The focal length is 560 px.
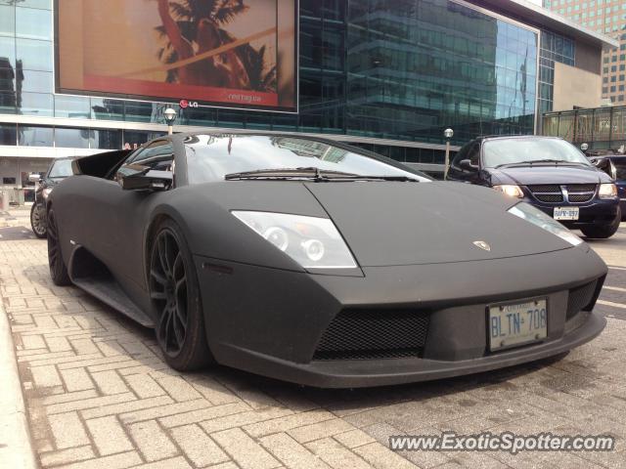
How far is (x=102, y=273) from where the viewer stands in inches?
153

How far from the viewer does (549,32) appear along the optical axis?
63719 mm

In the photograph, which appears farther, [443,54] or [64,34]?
[443,54]

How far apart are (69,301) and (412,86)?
48.1m

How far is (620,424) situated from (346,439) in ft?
3.27

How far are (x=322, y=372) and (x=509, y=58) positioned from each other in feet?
204

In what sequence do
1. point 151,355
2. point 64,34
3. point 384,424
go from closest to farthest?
point 384,424 < point 151,355 < point 64,34

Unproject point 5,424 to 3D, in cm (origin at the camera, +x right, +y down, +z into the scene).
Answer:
(-109, 67, 197)

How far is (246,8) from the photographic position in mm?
43000

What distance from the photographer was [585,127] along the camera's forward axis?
4925 cm

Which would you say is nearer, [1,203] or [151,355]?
[151,355]

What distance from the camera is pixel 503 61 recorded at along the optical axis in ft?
188

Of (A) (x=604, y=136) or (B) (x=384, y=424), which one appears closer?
(B) (x=384, y=424)

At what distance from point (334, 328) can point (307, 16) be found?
46414mm

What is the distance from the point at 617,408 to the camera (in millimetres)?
2133

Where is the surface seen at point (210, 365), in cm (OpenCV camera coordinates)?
(-47, 61, 257)

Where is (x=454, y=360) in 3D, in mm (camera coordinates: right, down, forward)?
(529, 471, 2082)

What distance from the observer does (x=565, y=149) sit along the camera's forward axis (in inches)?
327

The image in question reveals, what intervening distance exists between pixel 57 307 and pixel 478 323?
3.21 metres

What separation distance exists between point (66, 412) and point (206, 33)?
42480 mm

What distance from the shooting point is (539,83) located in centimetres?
6125

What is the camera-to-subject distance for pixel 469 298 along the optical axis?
205cm

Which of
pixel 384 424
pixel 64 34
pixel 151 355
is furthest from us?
pixel 64 34
